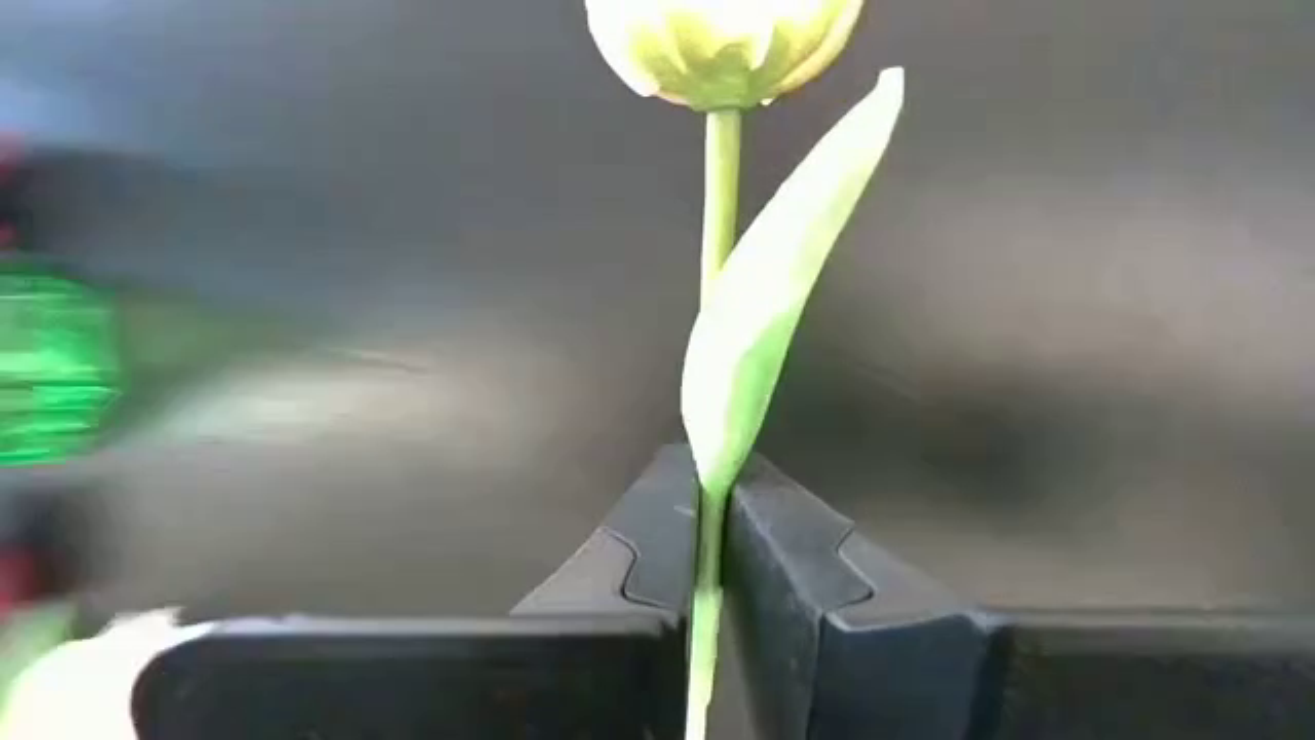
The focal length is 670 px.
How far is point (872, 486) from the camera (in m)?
0.156
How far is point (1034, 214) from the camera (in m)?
0.144
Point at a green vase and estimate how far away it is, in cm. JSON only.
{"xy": [56, 317], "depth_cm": 20.2}
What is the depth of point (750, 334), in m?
0.091
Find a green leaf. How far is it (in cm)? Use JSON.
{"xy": [746, 321], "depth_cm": 9.1}
